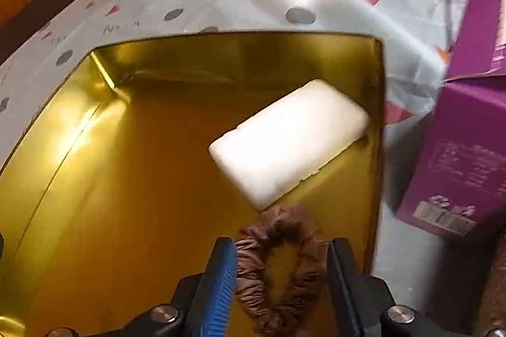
The distance between the lens and the white sponge block is 226 millimeters.
Depth comparison of the purple carton and the gold tin tray: the farther is the gold tin tray.
In real life, the white sponge block is about 97 millimeters long.
The camera sees the brown scrunchie at a depth of 197 millimeters.
